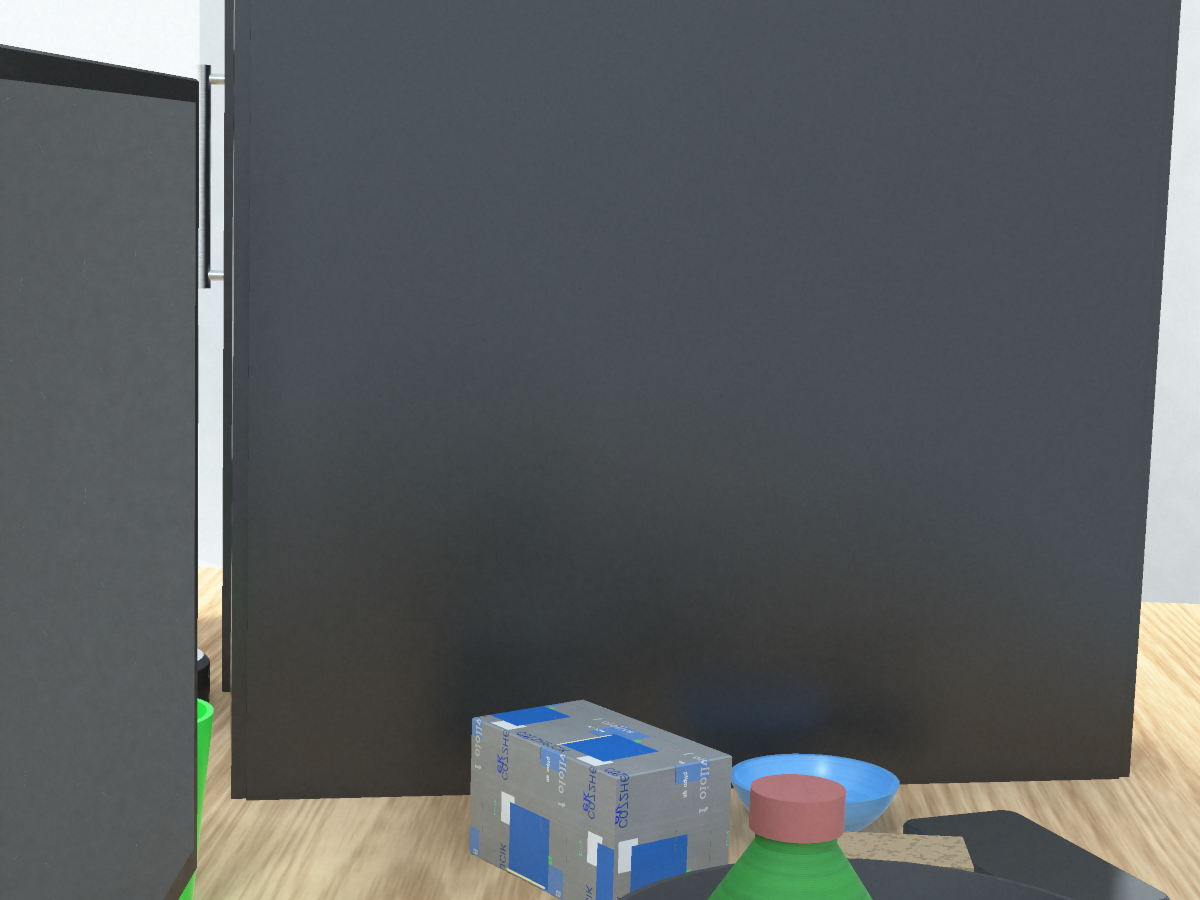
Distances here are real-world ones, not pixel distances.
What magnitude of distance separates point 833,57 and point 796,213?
8.8 centimetres

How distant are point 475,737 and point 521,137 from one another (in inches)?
12.76

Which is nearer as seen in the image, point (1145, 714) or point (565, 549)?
point (565, 549)

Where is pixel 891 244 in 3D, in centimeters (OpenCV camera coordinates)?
(16.4, -11.6, 118.4)

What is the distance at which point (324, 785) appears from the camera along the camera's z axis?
1.172 metres

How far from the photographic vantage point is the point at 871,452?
1200 millimetres

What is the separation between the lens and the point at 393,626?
3.826 feet

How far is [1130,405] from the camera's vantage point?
122.3cm

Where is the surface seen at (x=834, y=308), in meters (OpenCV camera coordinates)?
(0.132, -0.080, 1.184)

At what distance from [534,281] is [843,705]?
0.307 meters

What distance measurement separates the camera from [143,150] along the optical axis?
70.1 cm

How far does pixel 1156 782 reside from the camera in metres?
1.251

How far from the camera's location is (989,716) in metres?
1.236

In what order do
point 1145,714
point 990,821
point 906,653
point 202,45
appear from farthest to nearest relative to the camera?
point 202,45
point 1145,714
point 906,653
point 990,821

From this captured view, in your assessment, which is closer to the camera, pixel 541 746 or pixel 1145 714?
pixel 541 746

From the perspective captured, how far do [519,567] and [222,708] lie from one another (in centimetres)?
28.6

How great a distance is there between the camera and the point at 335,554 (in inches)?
45.46
